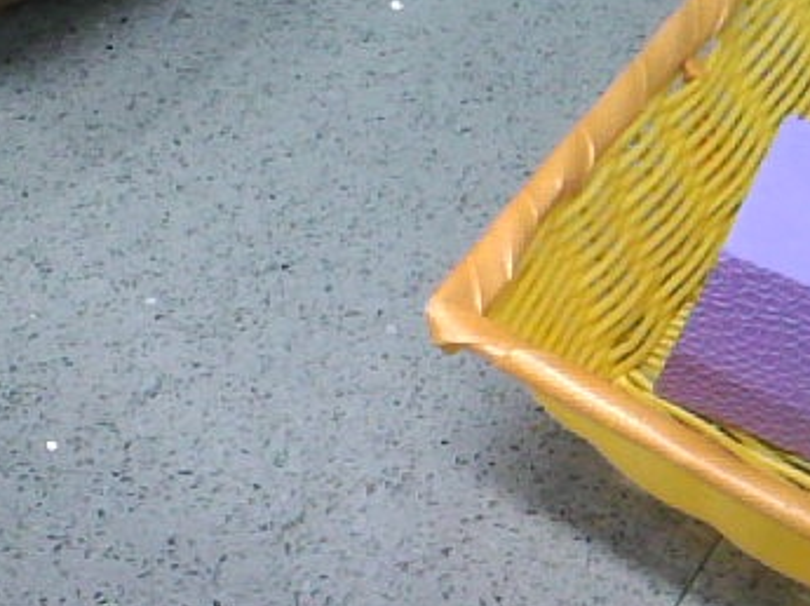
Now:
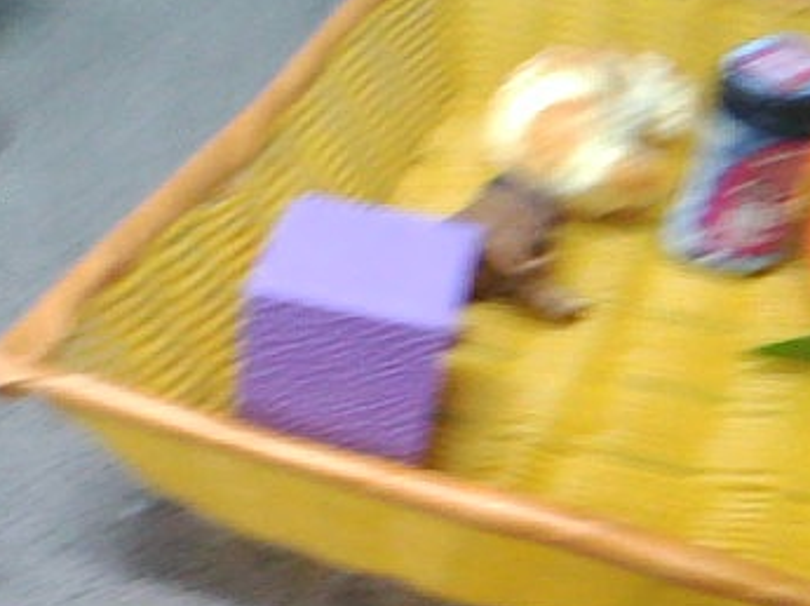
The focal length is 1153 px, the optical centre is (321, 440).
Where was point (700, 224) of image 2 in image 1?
out of view
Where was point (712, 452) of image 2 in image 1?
out of view
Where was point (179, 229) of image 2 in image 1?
[647, 128]
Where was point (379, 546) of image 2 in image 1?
out of view
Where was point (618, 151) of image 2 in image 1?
out of view
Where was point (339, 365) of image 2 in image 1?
out of view
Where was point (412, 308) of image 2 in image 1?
out of view
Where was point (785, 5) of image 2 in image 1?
out of view
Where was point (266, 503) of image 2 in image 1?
[711, 499]
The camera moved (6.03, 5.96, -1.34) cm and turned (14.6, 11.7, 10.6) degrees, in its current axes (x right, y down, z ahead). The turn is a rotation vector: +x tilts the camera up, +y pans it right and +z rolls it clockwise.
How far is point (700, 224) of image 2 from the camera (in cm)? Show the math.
Match in image 1: out of view, so can't triangulate
Estimated depth ≈ 46.6 cm
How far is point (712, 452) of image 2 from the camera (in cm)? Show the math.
Match in image 1: out of view, so can't triangulate
Estimated depth ≈ 38.8 cm
